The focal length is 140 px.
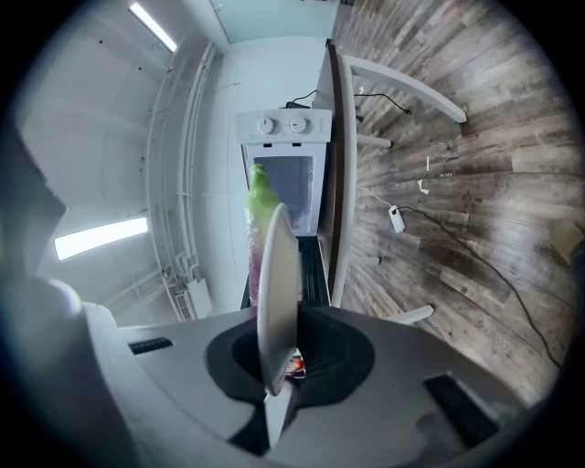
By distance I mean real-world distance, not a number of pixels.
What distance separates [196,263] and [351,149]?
3.048m

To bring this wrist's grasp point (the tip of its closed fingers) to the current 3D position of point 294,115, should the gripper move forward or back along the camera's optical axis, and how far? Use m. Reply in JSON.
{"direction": "forward", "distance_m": 0.160}

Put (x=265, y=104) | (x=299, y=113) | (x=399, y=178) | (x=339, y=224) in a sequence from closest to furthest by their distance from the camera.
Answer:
(x=299, y=113) → (x=339, y=224) → (x=399, y=178) → (x=265, y=104)

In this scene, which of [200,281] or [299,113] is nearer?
[299,113]

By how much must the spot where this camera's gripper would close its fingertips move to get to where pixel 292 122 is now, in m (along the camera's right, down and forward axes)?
(0.006, -0.300, 0.162)

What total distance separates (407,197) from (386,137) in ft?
2.084

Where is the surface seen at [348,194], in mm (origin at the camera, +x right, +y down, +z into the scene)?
(155, -103, 365)

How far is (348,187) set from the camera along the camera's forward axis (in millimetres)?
360

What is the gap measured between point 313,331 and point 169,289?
3.230 m

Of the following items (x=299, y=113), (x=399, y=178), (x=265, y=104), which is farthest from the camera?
(x=265, y=104)

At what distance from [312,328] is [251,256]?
68 millimetres

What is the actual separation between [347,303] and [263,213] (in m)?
2.368

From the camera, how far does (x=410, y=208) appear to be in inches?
32.79

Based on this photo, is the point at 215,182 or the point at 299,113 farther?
the point at 215,182

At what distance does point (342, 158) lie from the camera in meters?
0.328

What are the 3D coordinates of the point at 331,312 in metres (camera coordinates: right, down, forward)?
(0.025, 0.054, 0.082)

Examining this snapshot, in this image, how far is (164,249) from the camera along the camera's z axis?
6.728ft

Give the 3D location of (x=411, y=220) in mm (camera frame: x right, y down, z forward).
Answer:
(869, -76, 830)

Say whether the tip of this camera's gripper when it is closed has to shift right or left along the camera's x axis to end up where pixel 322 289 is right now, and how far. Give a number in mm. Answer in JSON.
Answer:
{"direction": "right", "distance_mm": 88}

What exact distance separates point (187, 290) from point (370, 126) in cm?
387.9

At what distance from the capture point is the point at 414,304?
740mm

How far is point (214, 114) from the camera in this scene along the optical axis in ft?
6.872

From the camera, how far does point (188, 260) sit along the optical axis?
2.253 m

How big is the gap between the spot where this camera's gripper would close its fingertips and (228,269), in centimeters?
311.5

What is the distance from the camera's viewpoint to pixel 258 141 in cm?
31.0

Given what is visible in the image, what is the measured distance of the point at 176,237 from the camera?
2.258m

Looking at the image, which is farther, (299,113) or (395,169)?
(395,169)
